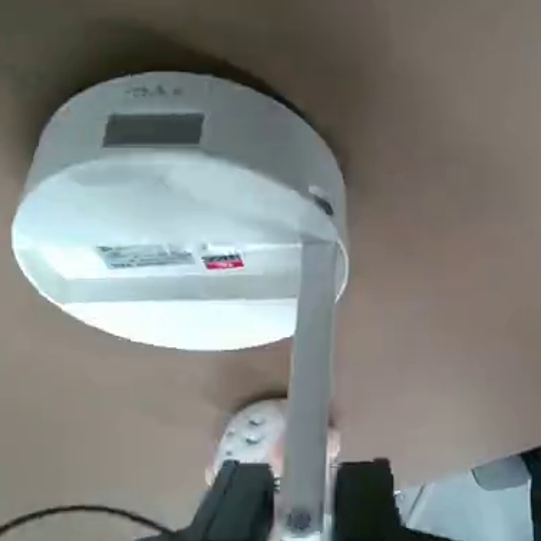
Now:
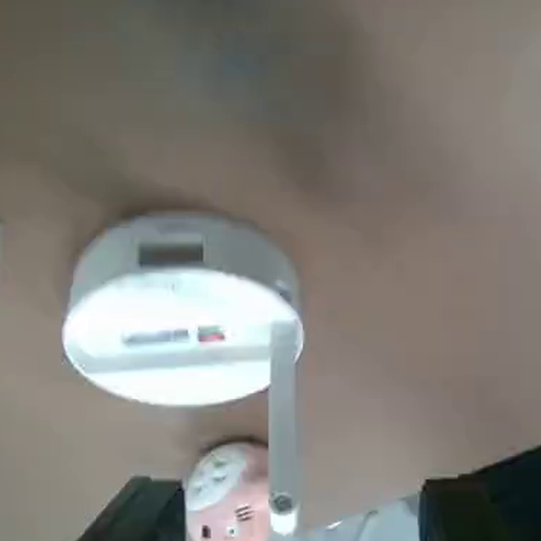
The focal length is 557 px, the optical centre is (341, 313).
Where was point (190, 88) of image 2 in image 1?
out of view
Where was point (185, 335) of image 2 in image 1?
[188, 255]
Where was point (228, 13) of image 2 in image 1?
out of view
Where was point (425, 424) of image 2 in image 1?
[504, 386]
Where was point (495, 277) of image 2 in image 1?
out of view
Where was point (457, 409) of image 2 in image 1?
out of view
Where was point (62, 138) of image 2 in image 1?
out of view
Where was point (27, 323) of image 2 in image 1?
[0, 241]
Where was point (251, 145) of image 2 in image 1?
out of view
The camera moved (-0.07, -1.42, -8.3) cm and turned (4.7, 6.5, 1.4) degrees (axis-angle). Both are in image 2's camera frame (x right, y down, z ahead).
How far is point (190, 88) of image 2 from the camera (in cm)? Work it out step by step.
Match in image 1: out of view, so can't triangulate
Estimated depth ≈ 21.2 cm
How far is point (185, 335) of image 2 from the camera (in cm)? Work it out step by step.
Match in image 1: (188, 255)
Lens distortion: small
With the camera's turn undone = (188, 255) rotated by (-4.7, -6.5, -1.4) degrees = (118, 304)
Disparity in x = 118 − 185 = -67 px
Pixels from centre = 118 − 341 = -223 px
Depth = (focal length × move right − pixels from centre × move ahead) / disparity = (557 × (-0.07) − (-223) × (-8.3)) / (-67) = (-38.99 − 1850.9) / (-67) = -1889.89 / (-67) = 28.2 cm
